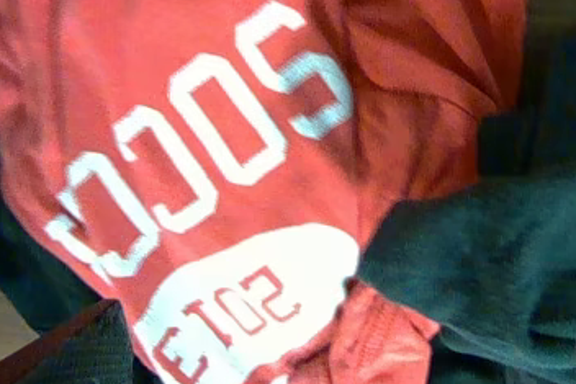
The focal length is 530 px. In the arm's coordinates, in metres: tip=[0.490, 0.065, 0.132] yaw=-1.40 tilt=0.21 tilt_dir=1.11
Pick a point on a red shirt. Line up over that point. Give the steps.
Red shirt: at (210, 56)
Where the gripper would land: (409, 122)
Offset right in the image ≈ -0.074 m
Offset up in the image ≈ 0.027 m
Image right, in the arm's axes = (cos(yaw), sin(yaw)) = (cos(-1.40), sin(-1.40)) = (0.170, -0.985)
Image up, in the arm's axes = (-sin(yaw), cos(yaw)) = (0.985, 0.170)
Move = offset right × image right + offset up × image up = -0.074 × (0.170, -0.985) + 0.027 × (0.985, 0.170) = (0.014, 0.077) m
New position = tip + move = (0.490, 0.065) + (0.014, 0.077) = (0.504, 0.142) m
Length of the move = √(0.014² + 0.077²) = 0.078 m
Already lined up (within 0.02 m)? 0.078 ≥ 0.02, so no
